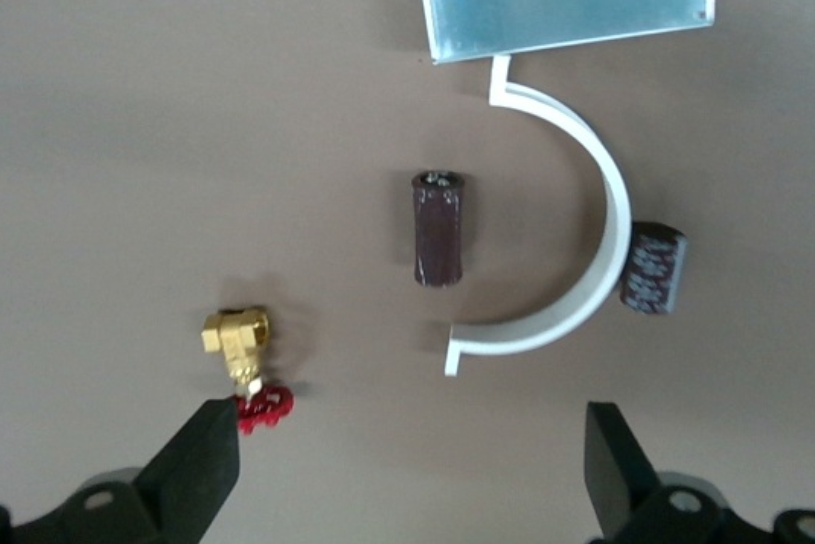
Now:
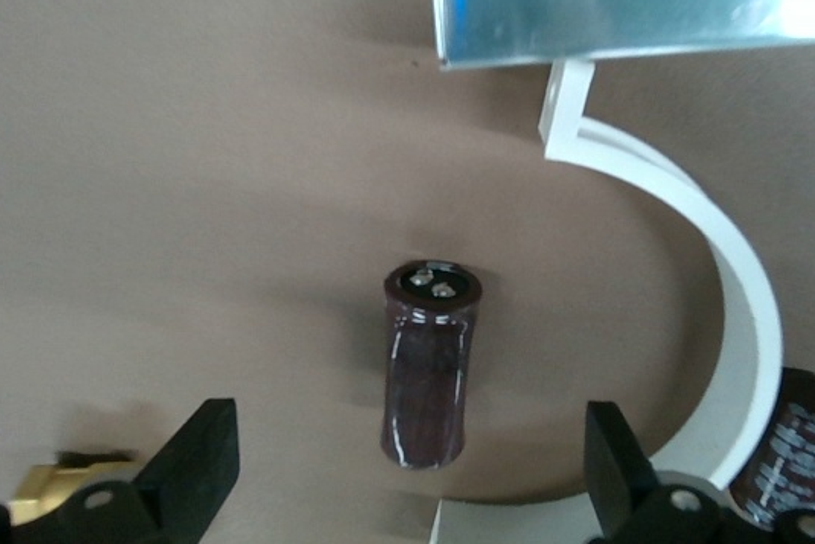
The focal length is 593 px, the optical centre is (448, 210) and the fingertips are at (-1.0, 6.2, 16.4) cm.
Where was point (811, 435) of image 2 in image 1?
[651, 250]
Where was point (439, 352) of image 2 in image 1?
[444, 215]
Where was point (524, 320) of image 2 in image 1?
[492, 202]
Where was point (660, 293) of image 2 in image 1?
[566, 182]
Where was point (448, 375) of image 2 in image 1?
[450, 228]
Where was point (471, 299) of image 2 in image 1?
[459, 185]
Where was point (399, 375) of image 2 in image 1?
[423, 231]
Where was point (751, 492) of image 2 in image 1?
[628, 292]
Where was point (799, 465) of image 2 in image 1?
[647, 269]
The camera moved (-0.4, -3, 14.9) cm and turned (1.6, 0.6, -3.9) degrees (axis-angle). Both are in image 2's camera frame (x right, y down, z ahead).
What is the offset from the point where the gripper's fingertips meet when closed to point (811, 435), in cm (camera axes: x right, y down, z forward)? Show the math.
In image 1: (651, 250)
Lens distortion: small
Corrected for the turn = (651, 250) rotated by (-1.6, -0.6, 3.9) degrees = (641, 280)
Shift in x = 641 - 811 = -170 px
Pixels from centre = 641 - 448 = 193 px
Depth = (focal length * move right - pixels from centre * move ahead) / shift = (593 * (-0.4) - 193 * 14.9) / (-170) = (-237.2 - 2875.7) / (-170) = -3112.9 / (-170) = 18.3 cm
Right of the camera: about 11.3 cm
Down from the camera: about 7.1 cm
From the fingertips = (right, down, depth) - fingertips = (11.3, 7.1, 18.3) - (-1.0, 6.2, 16.4) = (12.3, 0.9, 1.9) cm
Between the fingers? no
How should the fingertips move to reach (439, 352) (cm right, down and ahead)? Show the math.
In image 1: (444, 215)
Lens distortion: small
Corrected for the turn = (444, 215) rotated by (-1.6, -0.6, 3.9) degrees = (437, 231)
Shift in y = 231 - 352 = -121 px
Pixels from centre = 231 - 210 = 21 px
Depth = (focal length * move down - pixels from centre * move ahead) / shift = (593 * (-3) - 21 * 14.9) / (-121) = (-1779 - 312.9) / (-121) = -2091.9 / (-121) = 17.3 cm
Right of the camera = (x - centre x) * depth / focal length = (439 - 448) * 17.3 / 593 = -0.3 cm
Down from the camera = (y - centre y) * depth / focal length = (352 - 210) * 17.3 / 593 = 4.1 cm
From the fingertips = (right, down, depth) - fingertips = (-0.3, 4.1, 17.3) - (-1.0, 6.2, 16.4) = (0.7, -2.1, 0.9) cm
Between the fingers? no
